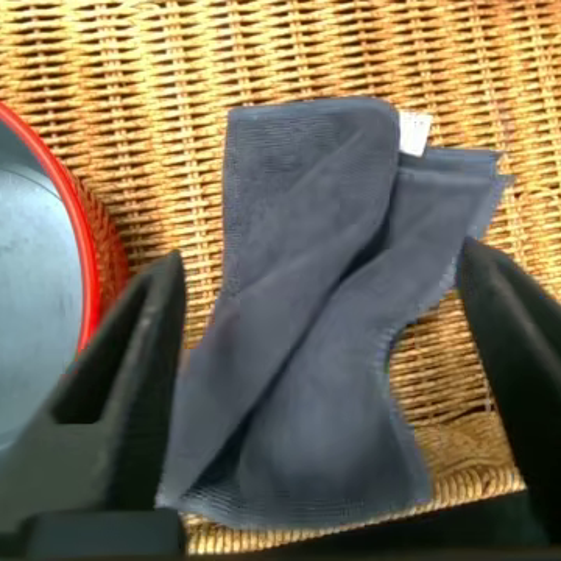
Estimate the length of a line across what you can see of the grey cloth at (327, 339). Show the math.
Actual span ≈ 16.2 cm
Edge pixels: (290, 528), (376, 100)
Span in the image = √((376 - 290)² + (528 - 100)²) = 437 px
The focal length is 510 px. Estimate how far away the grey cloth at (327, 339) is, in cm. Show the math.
Distance from the camera = focal length × actual span / span in the image = 510 × 16.2 / 437 = 18.9 cm
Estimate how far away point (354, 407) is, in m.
0.17
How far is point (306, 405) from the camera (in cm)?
17.5
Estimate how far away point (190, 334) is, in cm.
21.8
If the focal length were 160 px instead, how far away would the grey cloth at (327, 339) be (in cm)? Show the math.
Distance from the camera = focal length × actual span / span in the image = 160 × 16.2 / 437 = 5.9 cm
